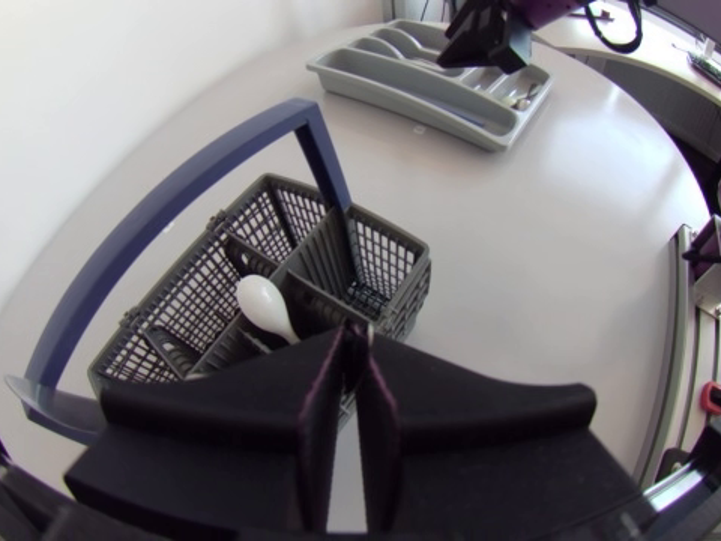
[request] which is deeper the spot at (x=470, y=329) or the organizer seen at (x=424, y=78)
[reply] organizer seen at (x=424, y=78)
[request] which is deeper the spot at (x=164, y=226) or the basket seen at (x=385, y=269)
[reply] basket seen at (x=385, y=269)
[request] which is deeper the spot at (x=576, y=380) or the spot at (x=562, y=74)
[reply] spot at (x=562, y=74)
